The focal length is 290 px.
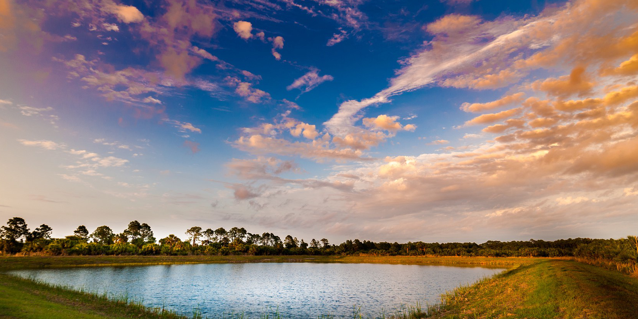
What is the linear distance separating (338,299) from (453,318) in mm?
19477

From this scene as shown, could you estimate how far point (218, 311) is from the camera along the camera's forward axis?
32.6 m

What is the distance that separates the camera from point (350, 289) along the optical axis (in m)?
50.0

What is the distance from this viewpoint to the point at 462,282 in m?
59.6

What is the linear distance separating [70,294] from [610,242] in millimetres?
105979

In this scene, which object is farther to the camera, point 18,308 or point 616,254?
point 616,254

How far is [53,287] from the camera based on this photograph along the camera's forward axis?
35538 millimetres

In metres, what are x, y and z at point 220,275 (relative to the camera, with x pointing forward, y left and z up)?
(71.21, 24.57, -29.66)

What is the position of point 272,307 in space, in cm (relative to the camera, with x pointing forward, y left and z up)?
(3501, 577, -1856)

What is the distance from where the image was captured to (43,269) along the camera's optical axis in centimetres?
6915

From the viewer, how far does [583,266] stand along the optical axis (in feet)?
167

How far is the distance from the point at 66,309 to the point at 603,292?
4208cm

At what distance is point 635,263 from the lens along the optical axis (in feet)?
151

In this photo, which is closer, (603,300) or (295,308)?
(603,300)

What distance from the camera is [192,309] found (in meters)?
32.5

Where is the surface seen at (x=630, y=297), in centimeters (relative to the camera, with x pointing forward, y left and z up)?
(2150, -2357, -1065)

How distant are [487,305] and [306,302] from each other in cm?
2182

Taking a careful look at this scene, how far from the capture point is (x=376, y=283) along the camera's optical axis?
2289 inches

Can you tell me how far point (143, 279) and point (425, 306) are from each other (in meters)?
55.8

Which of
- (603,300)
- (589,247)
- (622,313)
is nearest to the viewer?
(622,313)

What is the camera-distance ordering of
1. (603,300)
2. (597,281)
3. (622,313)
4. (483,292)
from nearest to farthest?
(622,313) → (603,300) → (597,281) → (483,292)

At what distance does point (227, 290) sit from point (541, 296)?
43.4 metres
